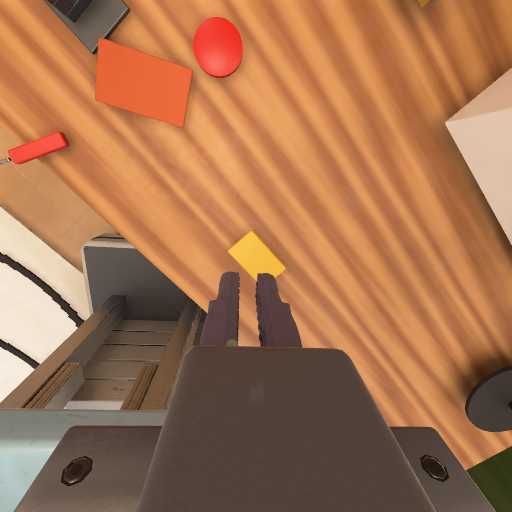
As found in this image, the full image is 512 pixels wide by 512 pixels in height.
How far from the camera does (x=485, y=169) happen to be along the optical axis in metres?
0.37

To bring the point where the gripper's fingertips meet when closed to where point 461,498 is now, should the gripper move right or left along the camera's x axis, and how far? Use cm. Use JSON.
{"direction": "right", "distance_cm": 4.2}

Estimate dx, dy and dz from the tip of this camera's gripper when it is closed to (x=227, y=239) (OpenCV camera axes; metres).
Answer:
(-0.046, -0.048, 0.301)

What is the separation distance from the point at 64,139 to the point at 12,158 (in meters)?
0.09

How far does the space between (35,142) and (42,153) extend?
0.02 m

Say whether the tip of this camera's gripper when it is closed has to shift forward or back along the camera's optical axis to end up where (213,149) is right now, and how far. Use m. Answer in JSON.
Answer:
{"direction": "forward", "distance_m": 0.251}

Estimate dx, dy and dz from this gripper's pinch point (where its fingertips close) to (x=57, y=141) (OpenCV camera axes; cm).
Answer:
(-29.6, -19.2, 22.6)

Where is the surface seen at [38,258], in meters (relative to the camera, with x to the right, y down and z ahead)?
(-0.994, 0.011, 1.185)

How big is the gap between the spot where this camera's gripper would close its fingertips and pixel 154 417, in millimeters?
245

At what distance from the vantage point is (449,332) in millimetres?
554

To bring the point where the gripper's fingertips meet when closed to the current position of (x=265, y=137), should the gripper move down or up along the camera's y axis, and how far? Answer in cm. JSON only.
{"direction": "up", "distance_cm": 20.9}

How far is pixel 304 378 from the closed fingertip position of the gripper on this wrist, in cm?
12.6

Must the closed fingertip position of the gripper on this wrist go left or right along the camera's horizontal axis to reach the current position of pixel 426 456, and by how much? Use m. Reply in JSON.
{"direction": "right", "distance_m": 0.040}

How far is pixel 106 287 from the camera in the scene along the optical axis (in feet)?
3.37

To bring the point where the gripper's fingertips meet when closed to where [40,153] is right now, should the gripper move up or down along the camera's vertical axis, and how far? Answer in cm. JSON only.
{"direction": "up", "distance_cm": 17.6}

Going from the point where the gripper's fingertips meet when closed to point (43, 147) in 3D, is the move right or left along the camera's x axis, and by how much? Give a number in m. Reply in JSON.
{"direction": "left", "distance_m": 0.319}

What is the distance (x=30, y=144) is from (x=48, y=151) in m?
0.03

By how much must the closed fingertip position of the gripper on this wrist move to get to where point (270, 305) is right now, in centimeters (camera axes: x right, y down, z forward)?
(1.2, 0.6, -4.2)

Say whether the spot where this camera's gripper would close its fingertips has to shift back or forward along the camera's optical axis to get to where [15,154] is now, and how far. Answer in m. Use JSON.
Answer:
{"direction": "forward", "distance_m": 0.229}

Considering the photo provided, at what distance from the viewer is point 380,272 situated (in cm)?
50.2
